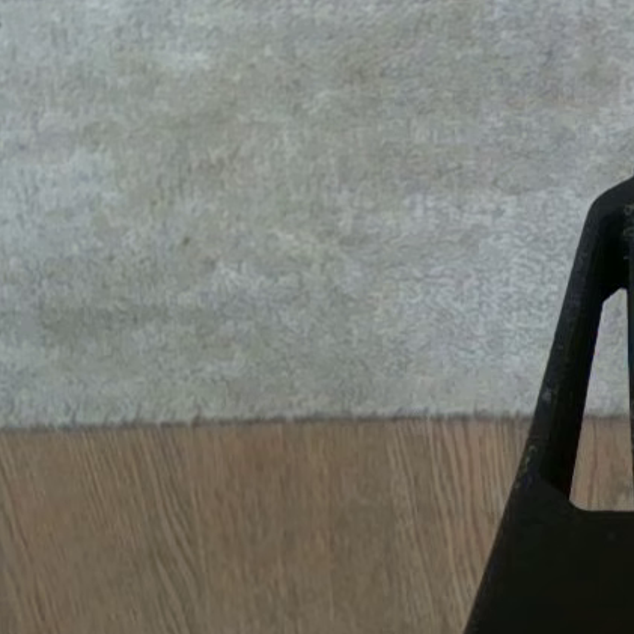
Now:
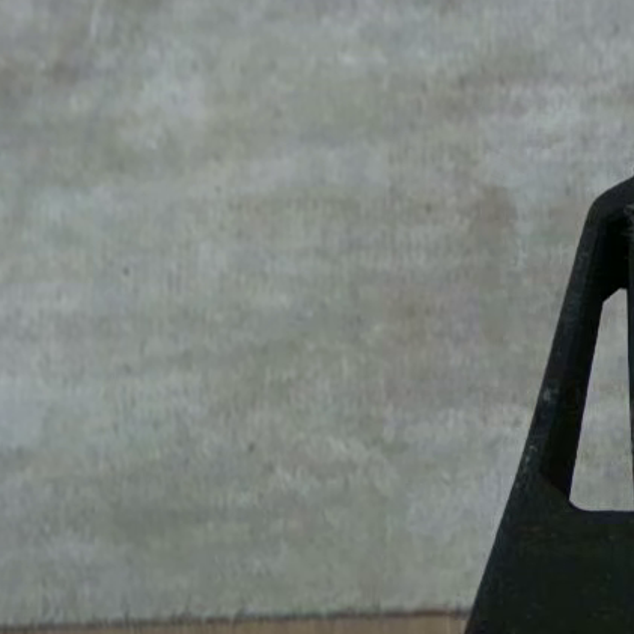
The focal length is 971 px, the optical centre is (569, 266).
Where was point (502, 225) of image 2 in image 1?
out of view
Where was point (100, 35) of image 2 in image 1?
out of view
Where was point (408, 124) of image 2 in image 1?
out of view
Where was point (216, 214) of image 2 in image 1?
out of view
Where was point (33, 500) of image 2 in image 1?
out of view
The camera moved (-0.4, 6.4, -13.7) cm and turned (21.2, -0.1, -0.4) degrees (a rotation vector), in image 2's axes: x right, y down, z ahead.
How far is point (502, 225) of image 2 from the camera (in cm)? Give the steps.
In image 1: out of view, so can't triangulate
Depth ≈ 68.8 cm
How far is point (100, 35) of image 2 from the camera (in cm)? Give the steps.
In image 1: out of view, so can't triangulate
Depth ≈ 72.6 cm
